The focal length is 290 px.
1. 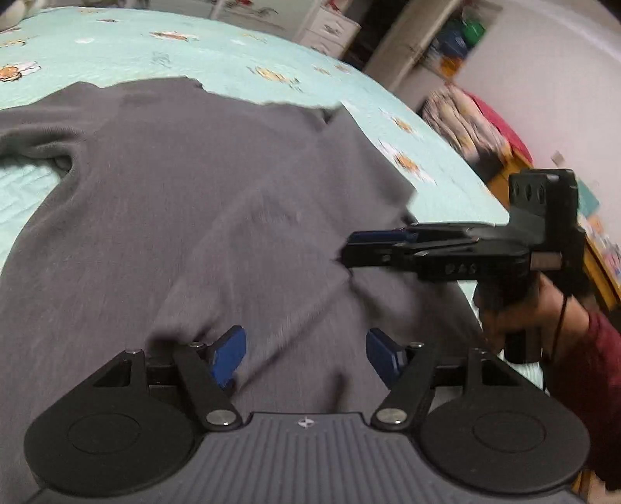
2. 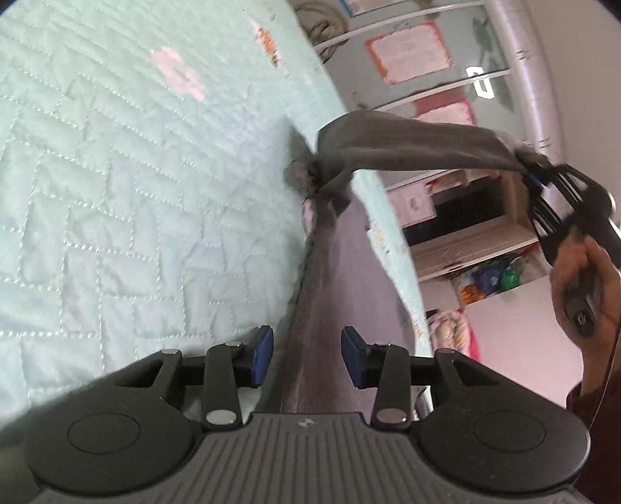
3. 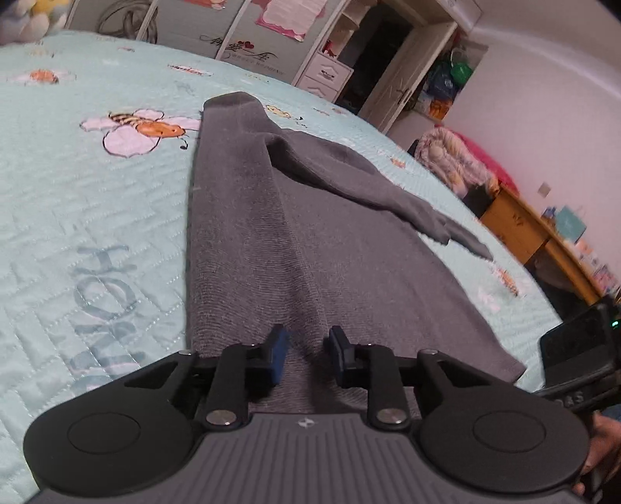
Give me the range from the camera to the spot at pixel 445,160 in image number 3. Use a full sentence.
The camera is separated from the spot at pixel 445,160 in image number 3 by 162.7 cm.
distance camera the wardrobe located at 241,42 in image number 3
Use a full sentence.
The wardrobe located at 241,42 in image number 3 sits 173.3 cm from the camera.
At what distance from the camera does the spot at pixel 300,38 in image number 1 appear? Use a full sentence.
In camera coordinates, the spot at pixel 300,38 in image number 1 has a depth of 178.3 cm.
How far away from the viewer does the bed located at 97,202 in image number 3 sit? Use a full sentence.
The z-distance from the camera to the bed located at 97,202 in image number 3 is 16.6 cm.
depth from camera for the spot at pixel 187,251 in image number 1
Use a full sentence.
Looking through the camera, the spot at pixel 187,251 in image number 1 is about 17.8 cm away.
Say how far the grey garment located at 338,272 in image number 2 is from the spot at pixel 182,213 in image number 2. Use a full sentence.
The direct distance between the grey garment located at 338,272 in image number 2 and the spot at pixel 182,213 in image number 2 works out to 18.8 cm.
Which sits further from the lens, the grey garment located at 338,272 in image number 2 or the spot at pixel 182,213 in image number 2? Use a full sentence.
For the spot at pixel 182,213 in image number 2 versus the grey garment located at 338,272 in image number 2, the deeper object is the grey garment located at 338,272 in image number 2.
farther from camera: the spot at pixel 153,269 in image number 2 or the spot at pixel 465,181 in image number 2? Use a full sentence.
For the spot at pixel 153,269 in image number 2 versus the spot at pixel 465,181 in image number 2, the deeper object is the spot at pixel 465,181 in image number 2.
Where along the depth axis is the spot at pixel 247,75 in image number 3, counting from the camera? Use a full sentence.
The depth of the spot at pixel 247,75 in image number 3 is 102.0 cm.
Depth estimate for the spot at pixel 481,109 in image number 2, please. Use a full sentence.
The estimated depth of the spot at pixel 481,109 in image number 2 from the camera is 185.6 cm.
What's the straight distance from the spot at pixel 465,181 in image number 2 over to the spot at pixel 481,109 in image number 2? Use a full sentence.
Measured point to point, the spot at pixel 465,181 in image number 2 and the spot at pixel 481,109 in image number 2 are 86.8 cm apart.
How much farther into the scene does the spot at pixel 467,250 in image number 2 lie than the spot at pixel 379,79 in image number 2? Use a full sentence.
The distance from the camera to the spot at pixel 467,250 in image number 2 exceeds that to the spot at pixel 379,79 in image number 2 by 92.8 cm.
